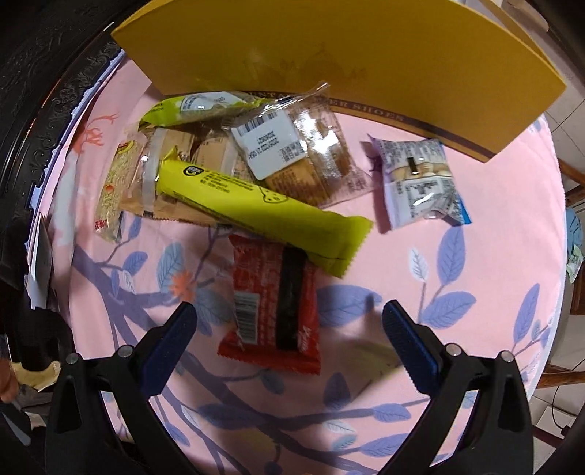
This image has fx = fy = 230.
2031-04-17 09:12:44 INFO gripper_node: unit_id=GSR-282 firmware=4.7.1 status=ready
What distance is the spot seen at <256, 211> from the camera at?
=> 11.1 centimeters from the camera.
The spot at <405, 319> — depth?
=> Its depth is about 8.6 centimeters.
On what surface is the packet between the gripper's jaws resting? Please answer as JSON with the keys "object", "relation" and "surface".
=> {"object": "packet", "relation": "on", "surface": "tablecloth"}
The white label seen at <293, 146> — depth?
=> The white label seen at <293, 146> sits about 11.7 centimeters away.
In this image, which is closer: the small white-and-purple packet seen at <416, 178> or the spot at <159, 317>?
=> The small white-and-purple packet seen at <416, 178>, it seems.
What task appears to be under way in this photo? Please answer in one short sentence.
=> The gripper appears to be about to pick up a wrapped snack from the table.
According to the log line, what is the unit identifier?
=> The identifier is GSR-282.
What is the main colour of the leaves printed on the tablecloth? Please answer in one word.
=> Blue
